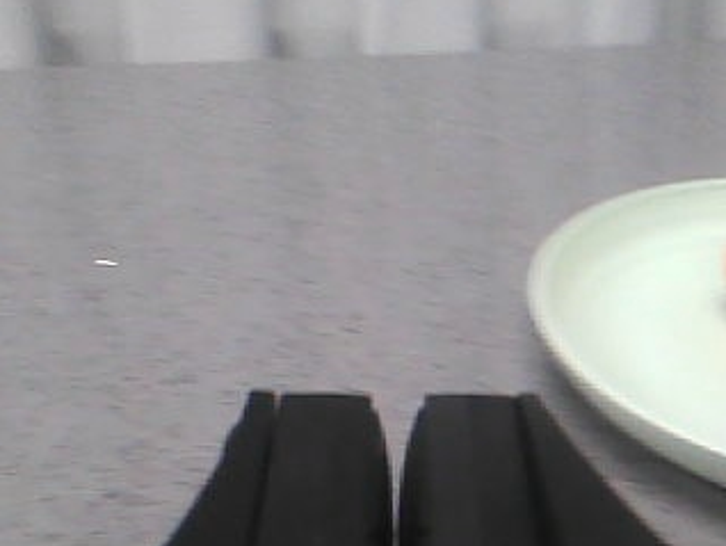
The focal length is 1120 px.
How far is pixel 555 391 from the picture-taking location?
0.367 meters

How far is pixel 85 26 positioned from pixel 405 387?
0.458 metres

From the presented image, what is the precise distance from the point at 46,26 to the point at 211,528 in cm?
69.3

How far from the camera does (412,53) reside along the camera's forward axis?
723 millimetres

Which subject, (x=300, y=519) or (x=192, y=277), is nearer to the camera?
(x=300, y=519)

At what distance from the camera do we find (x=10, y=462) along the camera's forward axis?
350 millimetres

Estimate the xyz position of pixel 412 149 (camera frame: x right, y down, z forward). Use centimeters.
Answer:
(2.5, -6.3, 57.2)

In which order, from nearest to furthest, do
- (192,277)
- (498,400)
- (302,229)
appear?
(498,400) → (192,277) → (302,229)

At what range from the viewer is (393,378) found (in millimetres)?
380

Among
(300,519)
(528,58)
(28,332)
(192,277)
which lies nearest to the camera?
(300,519)

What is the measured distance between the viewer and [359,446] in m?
0.106

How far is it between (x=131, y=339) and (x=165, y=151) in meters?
0.193

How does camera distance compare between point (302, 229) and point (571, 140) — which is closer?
point (302, 229)

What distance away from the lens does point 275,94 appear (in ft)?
2.166

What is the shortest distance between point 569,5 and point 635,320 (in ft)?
1.270

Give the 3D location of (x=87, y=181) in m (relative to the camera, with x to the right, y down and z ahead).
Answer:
(-0.135, -0.045, 0.552)

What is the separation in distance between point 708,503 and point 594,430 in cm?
4.5

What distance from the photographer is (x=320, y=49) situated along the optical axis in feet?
2.451

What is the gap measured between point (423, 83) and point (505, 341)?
0.989 ft

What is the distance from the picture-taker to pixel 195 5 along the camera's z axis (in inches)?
28.12

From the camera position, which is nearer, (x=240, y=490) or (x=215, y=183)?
(x=240, y=490)

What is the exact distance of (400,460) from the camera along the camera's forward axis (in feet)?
1.080

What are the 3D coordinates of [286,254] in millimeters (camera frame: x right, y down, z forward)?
(-32, -8, 469)
